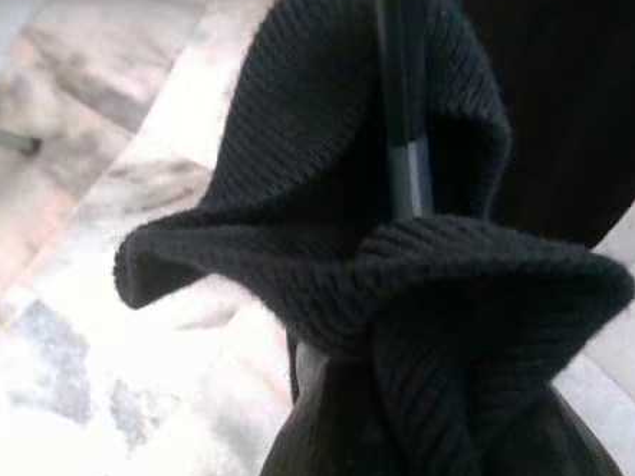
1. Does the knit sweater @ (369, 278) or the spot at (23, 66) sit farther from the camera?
The spot at (23, 66) is further away.
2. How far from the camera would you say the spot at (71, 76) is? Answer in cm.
Looks like 107 centimeters.
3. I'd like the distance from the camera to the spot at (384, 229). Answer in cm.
Close to 6 centimeters.
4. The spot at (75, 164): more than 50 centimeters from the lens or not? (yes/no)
Yes.
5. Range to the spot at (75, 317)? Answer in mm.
The depth is 814 millimeters.
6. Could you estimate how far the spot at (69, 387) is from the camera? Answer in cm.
76 centimeters from the camera.
